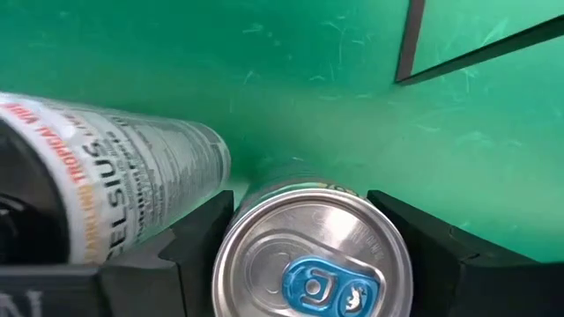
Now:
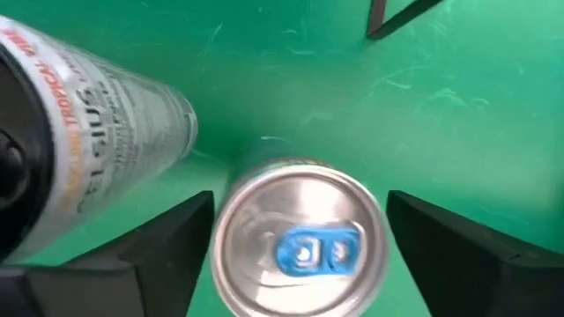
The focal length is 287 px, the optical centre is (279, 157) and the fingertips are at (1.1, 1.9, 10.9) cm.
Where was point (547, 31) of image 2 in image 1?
out of view
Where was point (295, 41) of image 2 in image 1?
[324, 86]
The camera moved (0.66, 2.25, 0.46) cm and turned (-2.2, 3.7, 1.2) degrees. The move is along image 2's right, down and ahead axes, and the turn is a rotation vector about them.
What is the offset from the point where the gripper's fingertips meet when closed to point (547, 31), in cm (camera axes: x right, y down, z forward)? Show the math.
Match in image 1: out of view, so can't triangulate
Depth by eye ≈ 22.5 cm
Right of the camera ≈ 21.4 cm
Down from the camera ≈ -10.0 cm
Offset = (right, down, depth) - fingertips = (21.4, -10.0, 22.5) - (1.1, 1.9, 10.9) = (20.3, -11.9, 11.6) cm
Between the fingers? no
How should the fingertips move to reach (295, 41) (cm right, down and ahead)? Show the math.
Match in image 1: (324, 86)
Lens distortion: small
With the camera's turn undone = (324, 86) rotated by (2.2, -3.7, -1.2) degrees = (304, 74)
Shift in y = 74 - 41 = 33 px
Pixels from centre = 74 - 157 = -83 px
Depth = (focal length * move down - pixels from centre * move ahead) / shift = (287 * 2.25 - (-83) * 0.46) / 33 = (645.75 - (-38.18)) / 33 = 683.93 / 33 = 20.7 cm
Right of the camera = (x - centre x) * depth / focal length = (295 - 279) * 20.7 / 287 = 1.2 cm
Down from the camera = (y - centre y) * depth / focal length = (41 - 157) * 20.7 / 287 = -8.4 cm
Offset = (right, down, depth) - fingertips = (1.2, -8.4, 20.7) - (1.1, 1.9, 10.9) = (0.1, -10.3, 9.8) cm
Between the fingers? no
